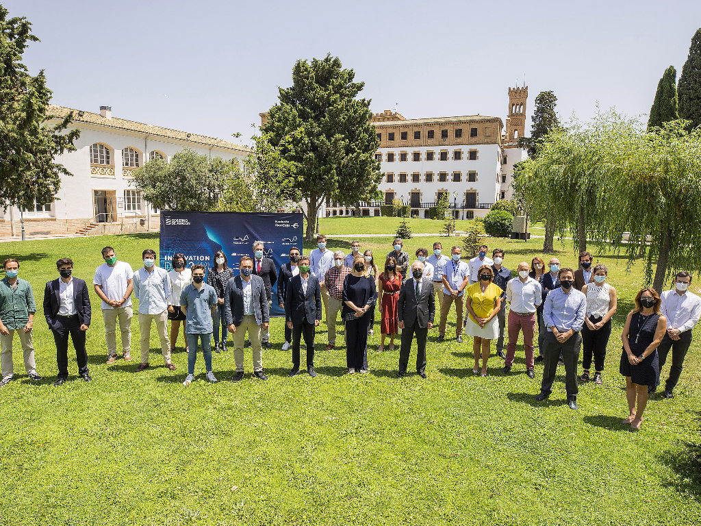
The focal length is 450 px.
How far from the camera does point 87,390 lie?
756 cm

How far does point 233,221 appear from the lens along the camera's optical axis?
11.9 m

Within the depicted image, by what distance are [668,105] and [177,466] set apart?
43.1 metres

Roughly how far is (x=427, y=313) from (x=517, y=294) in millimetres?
1710

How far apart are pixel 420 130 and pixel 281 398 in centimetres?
6670

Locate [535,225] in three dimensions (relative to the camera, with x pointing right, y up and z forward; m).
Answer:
(22.46, 4.52, 54.19)

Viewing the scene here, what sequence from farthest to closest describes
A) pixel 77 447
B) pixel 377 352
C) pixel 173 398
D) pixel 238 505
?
pixel 377 352, pixel 173 398, pixel 77 447, pixel 238 505

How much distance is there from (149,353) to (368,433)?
5.68m

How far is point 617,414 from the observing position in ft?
22.5

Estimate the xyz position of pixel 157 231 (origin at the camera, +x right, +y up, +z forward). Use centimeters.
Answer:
(-1555, 256, 3594)

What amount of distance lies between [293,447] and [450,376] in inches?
145

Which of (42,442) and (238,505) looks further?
(42,442)

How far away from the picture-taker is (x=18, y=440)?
234 inches

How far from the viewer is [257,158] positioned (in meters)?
20.2

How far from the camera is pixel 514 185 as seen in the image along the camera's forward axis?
2964cm

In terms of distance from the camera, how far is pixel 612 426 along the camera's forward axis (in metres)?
6.46

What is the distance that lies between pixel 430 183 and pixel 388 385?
63.7 meters

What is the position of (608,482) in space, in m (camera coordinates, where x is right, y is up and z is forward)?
(3.01, -2.55, 5.20)

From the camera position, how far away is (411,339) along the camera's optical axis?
855cm

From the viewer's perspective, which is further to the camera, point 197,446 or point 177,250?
point 177,250

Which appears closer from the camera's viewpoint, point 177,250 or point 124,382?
point 124,382

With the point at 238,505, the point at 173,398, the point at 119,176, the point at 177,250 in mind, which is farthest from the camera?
the point at 119,176

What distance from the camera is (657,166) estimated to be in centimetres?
1268
